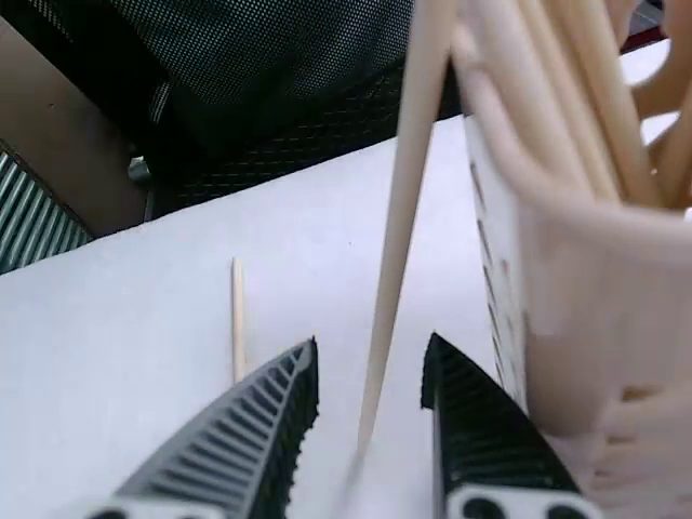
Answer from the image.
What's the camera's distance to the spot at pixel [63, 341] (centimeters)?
About 28.9 cm.
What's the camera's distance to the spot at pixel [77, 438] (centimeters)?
About 24.0 cm.
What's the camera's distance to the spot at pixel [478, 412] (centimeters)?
About 9.9 cm.
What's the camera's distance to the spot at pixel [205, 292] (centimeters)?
About 28.4 cm.
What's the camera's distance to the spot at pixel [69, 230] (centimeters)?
About 91.5 cm.
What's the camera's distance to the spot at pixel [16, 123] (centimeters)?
About 84.8 cm.
